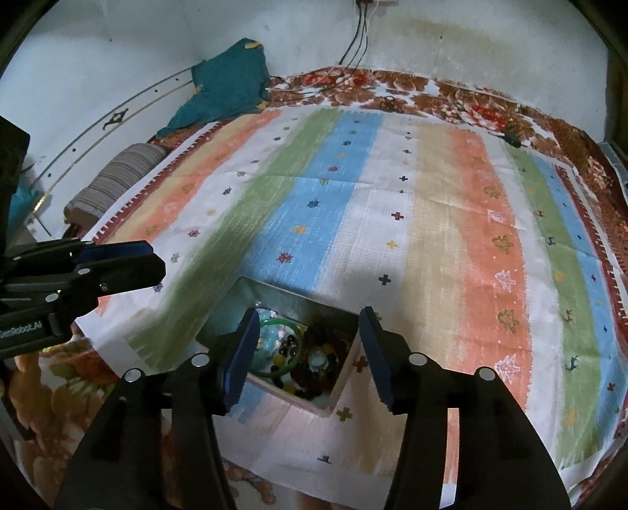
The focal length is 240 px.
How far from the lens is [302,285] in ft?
1.026

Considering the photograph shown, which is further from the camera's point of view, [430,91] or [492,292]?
[430,91]

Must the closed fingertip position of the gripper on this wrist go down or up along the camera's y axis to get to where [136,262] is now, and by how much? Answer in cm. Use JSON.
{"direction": "up", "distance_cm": 3.3}

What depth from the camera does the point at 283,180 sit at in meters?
0.455

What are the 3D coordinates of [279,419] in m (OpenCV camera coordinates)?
(-0.033, 0.161, 0.197)

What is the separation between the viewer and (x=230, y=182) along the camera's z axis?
1.562ft

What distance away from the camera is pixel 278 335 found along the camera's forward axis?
0.266 metres

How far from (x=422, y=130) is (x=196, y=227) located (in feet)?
1.978

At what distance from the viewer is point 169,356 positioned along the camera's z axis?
24.7 centimetres

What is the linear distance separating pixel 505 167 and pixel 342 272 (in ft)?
1.684

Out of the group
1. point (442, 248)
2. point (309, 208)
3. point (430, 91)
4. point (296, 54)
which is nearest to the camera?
point (442, 248)

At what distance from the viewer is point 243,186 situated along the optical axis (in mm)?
460

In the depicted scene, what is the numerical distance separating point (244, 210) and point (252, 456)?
0.373 meters

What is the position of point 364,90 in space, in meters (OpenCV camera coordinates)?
(0.192, -0.630, 0.742)

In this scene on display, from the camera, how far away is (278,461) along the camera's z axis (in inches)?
6.05

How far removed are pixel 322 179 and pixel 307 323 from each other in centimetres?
28.5

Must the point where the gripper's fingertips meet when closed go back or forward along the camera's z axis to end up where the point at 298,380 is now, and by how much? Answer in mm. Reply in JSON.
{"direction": "forward", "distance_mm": 102}

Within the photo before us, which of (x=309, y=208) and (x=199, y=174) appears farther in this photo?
(x=199, y=174)

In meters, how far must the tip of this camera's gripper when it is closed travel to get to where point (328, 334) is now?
0.136

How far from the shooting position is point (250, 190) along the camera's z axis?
0.448 metres

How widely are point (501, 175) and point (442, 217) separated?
26.7 cm

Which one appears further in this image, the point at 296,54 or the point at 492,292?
the point at 296,54

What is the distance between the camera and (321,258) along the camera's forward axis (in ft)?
1.100

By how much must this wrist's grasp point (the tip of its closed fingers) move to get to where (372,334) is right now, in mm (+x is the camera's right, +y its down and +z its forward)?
(24, -4, -35)

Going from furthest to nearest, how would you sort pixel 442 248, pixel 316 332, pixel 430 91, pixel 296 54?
pixel 296 54
pixel 430 91
pixel 442 248
pixel 316 332

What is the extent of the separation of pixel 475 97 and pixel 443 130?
32.7cm

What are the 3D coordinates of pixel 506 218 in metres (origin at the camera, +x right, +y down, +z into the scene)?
(0.353, -0.070, 0.333)
